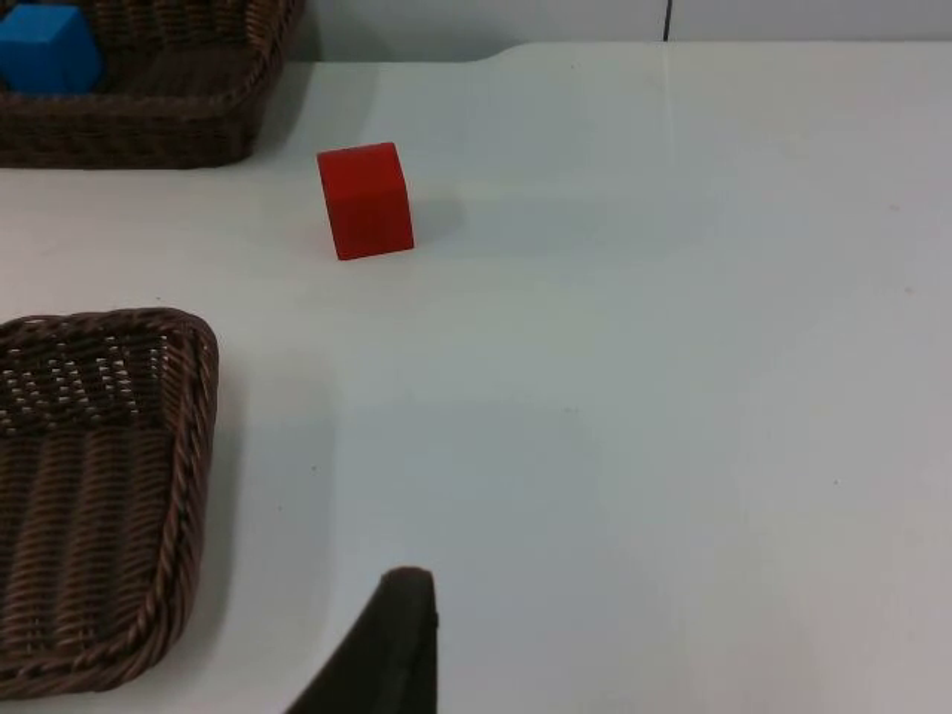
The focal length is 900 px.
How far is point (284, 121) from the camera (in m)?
0.668
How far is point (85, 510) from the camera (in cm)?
44.5
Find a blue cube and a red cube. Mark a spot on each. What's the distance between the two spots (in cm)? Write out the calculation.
Blue cube: pixel (48, 45), depth ≈ 61.9 cm
Red cube: pixel (362, 177), depth ≈ 53.7 cm
Offset across the image ≈ 24.7 cm
Depth offset = 61.9 − 53.7 = 8.2 cm
Total distance = √(offset across the image² + depth offset²) = √(24.7² + 8.2²) = 26.0 cm
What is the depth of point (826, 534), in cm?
42.9
